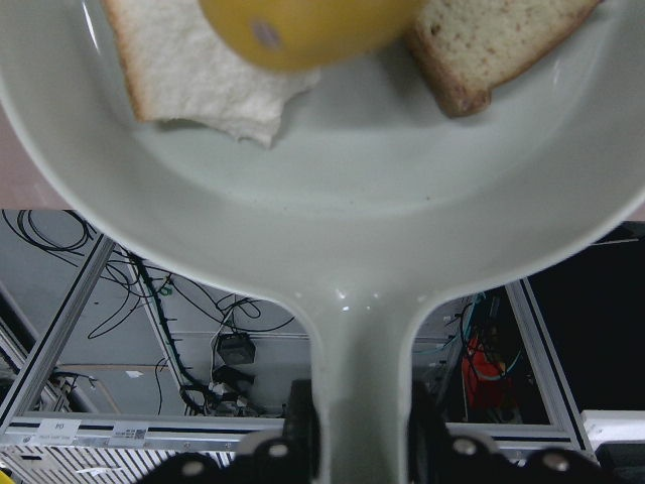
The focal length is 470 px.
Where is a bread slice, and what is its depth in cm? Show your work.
Position in the image: (182, 73)
Edges: (118, 50), (307, 89)
Size in the image = sqrt((307 - 118)^2 + (89 - 50)^2) = 193 px
Physical size ≈ 6.9 cm
Distance from the camera = focal length * physical size / size in the image = 470 * 6.9 / 193 = 16.8 cm
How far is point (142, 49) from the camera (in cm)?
16.6
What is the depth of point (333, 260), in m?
0.162
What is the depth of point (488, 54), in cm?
16.8
